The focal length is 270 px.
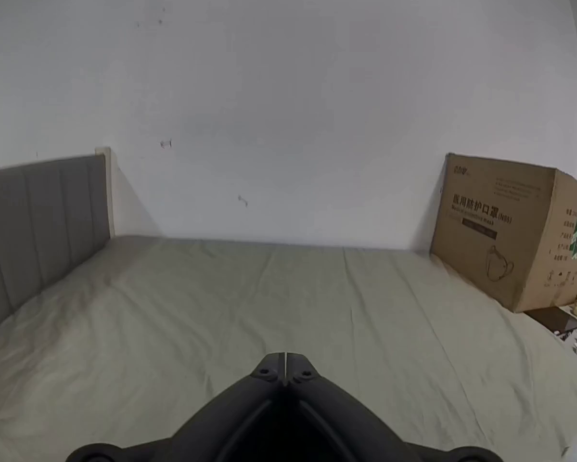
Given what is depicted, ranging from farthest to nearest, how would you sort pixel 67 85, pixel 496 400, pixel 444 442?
pixel 67 85, pixel 496 400, pixel 444 442

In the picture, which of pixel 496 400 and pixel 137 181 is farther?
pixel 137 181

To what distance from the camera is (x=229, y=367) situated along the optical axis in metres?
0.450

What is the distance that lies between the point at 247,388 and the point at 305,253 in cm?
99.0

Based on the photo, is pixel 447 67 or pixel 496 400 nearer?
pixel 496 400

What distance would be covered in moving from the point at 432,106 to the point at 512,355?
1.063 metres

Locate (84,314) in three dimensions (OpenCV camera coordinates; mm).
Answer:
(-480, 195, 509)

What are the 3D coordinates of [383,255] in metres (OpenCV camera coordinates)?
(0.409, 0.104, 1.131)

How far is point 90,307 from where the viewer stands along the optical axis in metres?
0.543

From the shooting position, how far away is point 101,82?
895 mm

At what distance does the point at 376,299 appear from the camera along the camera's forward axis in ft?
2.453

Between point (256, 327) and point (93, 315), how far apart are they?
15.50 inches

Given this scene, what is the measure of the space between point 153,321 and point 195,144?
2.425ft

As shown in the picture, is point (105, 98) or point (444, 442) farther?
point (105, 98)

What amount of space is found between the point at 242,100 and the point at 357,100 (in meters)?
0.473

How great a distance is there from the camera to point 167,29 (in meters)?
0.870

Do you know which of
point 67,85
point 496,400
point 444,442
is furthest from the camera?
point 67,85

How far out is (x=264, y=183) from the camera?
1108mm

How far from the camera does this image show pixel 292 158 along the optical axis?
108.8 cm

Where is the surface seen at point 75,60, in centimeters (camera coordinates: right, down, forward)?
(-97.2, -79.0, 83.7)

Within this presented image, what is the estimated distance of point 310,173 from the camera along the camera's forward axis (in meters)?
1.114

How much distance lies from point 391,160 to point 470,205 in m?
0.401

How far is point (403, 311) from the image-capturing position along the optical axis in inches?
27.14
